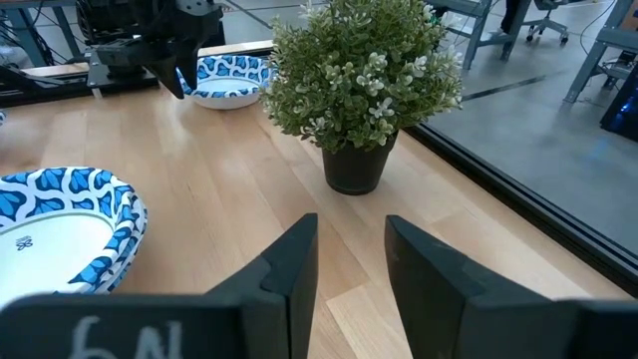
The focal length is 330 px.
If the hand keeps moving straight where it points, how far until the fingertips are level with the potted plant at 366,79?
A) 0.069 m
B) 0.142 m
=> B) 0.142 m
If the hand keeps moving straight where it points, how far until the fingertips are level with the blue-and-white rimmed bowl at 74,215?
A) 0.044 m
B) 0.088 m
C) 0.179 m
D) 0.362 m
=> C) 0.179 m
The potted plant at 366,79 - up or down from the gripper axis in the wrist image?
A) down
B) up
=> B) up
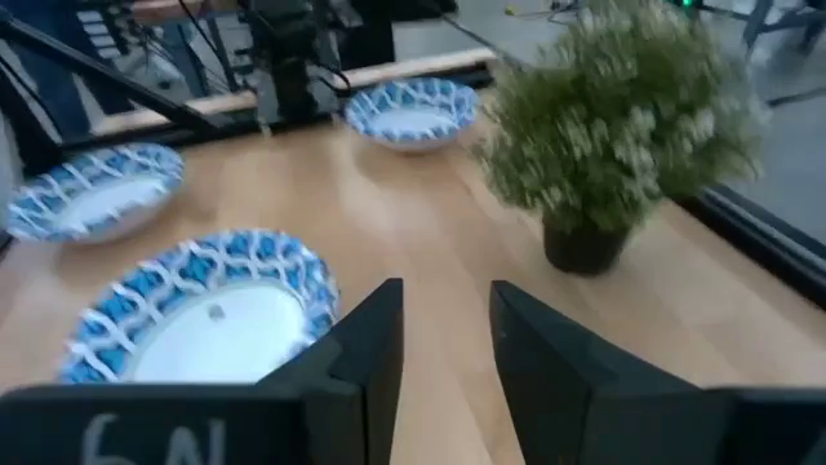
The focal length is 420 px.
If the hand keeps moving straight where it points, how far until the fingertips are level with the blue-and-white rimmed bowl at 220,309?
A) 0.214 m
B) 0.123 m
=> A) 0.214 m
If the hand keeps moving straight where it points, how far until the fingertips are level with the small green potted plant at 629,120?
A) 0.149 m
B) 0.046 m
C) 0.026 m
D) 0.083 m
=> A) 0.149 m
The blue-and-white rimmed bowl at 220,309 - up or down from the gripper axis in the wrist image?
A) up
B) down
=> B) down
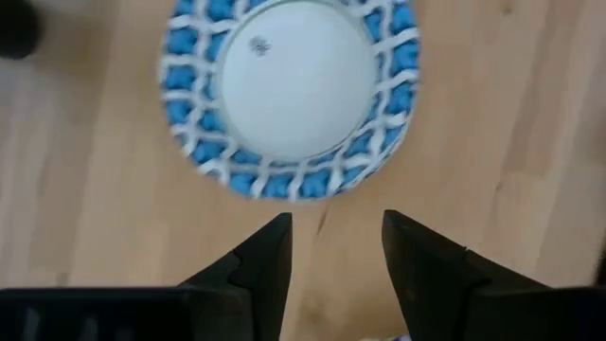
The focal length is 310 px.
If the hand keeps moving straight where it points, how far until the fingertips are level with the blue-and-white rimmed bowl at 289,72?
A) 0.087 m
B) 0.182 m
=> B) 0.182 m
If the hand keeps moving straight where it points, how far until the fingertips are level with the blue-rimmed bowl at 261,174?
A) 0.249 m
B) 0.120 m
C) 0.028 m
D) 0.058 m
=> B) 0.120 m
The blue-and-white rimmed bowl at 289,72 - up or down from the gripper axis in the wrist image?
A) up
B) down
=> A) up
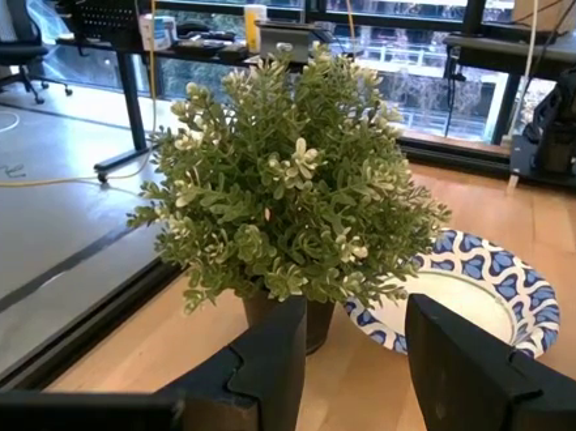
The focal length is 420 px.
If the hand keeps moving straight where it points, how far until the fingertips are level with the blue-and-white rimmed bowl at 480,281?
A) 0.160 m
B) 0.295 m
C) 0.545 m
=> B) 0.295 m
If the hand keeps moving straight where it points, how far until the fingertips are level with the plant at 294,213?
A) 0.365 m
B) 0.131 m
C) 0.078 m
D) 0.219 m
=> B) 0.131 m
